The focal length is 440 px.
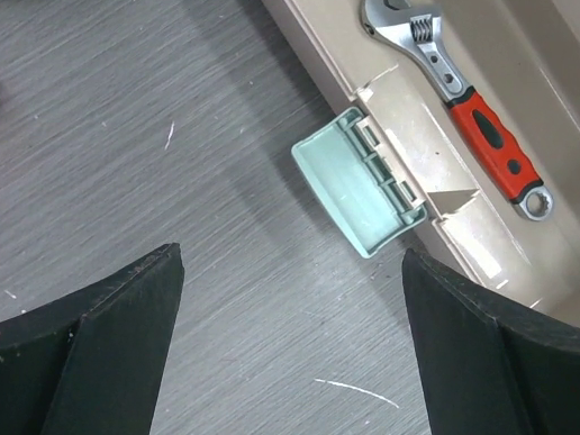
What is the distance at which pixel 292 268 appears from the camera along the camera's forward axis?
1.262 feet

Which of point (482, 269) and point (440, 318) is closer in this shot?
point (440, 318)

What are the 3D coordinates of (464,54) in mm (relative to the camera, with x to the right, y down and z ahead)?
(157, -147, 387)

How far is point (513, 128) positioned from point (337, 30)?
181 mm

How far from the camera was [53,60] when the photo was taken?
1.208ft

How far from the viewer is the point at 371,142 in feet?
0.927

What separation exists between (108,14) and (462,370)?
394 mm

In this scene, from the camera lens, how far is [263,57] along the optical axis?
381mm

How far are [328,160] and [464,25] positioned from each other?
21.1 cm

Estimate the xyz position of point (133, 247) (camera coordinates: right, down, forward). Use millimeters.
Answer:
(-132, 25, 375)

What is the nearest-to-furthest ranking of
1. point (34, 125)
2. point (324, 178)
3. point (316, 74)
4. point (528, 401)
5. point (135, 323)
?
point (528, 401) < point (135, 323) < point (324, 178) < point (316, 74) < point (34, 125)

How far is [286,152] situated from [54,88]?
0.663 ft

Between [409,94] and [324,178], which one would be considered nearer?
[324,178]

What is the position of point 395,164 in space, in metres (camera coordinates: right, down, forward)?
(0.067, -0.034, 0.280)

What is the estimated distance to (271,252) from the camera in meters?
0.383

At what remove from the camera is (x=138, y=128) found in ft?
1.228

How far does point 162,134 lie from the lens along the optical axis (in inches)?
14.80

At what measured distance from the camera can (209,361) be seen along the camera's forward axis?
14.98 inches

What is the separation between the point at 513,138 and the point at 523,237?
0.295 feet

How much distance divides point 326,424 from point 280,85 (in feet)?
0.980

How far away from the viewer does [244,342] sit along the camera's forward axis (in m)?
0.383

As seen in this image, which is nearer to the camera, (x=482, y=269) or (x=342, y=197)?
(x=342, y=197)

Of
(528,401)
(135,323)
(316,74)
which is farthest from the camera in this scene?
(316,74)
